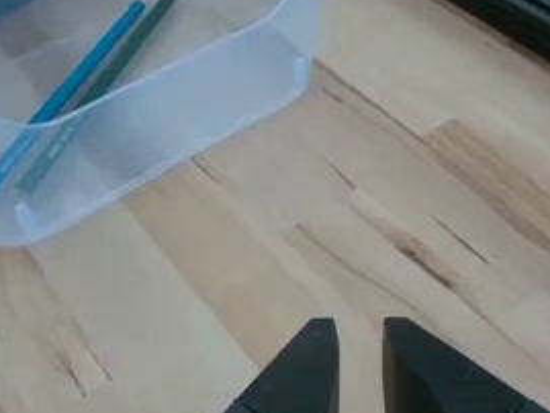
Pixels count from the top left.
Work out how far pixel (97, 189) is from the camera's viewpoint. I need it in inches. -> Maybe 11.4in.
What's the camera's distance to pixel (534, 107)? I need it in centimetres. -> 32.8cm from the camera.
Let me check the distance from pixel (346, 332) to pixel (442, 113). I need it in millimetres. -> ~135mm
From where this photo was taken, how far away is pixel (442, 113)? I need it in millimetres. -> The camera is 327mm from pixel (442, 113).
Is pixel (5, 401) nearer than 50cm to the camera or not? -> yes
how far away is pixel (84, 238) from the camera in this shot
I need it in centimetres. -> I'd estimate 28.4cm.
